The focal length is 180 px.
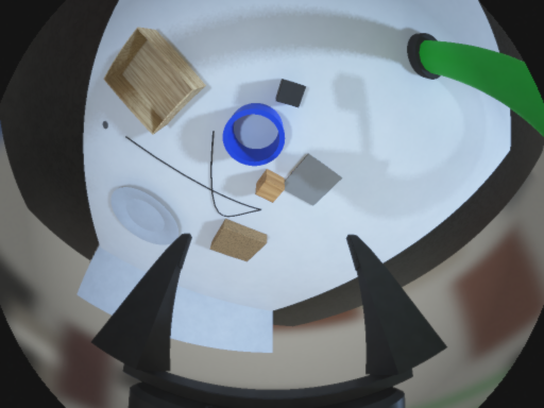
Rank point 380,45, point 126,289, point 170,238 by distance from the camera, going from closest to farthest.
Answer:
point 380,45
point 170,238
point 126,289

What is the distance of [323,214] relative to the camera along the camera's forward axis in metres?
0.42

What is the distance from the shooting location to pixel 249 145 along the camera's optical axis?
305mm

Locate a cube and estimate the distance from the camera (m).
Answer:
(290, 92), 0.215 m

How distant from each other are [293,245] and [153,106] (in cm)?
48.4

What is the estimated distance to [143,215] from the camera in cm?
42.2

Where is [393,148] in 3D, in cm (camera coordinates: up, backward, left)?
(11.3, -29.7, -24.7)

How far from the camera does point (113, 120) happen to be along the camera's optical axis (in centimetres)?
24.1

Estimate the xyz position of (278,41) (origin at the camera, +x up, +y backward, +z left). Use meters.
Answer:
(0.234, -0.186, -0.010)

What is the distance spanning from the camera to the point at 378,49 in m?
0.17

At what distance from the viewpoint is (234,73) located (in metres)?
0.22

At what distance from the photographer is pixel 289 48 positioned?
0.634 feet

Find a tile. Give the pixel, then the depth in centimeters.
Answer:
(311, 180), 35.1 centimeters

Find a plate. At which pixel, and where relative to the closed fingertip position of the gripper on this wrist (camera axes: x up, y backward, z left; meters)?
(143, 216), offset (-0.015, -0.318, 0.364)

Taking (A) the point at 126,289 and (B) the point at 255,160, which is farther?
(A) the point at 126,289

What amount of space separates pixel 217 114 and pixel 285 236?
1.125 ft

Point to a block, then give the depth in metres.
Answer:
[270,186], 0.318 metres

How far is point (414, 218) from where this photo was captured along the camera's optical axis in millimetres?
441

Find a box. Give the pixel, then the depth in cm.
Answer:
(238, 240), 44.2 cm

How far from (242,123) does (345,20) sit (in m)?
0.25

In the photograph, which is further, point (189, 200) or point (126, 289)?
point (126, 289)

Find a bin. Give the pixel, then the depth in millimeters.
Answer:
(152, 79), 204 millimeters

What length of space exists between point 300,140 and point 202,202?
25.4 cm
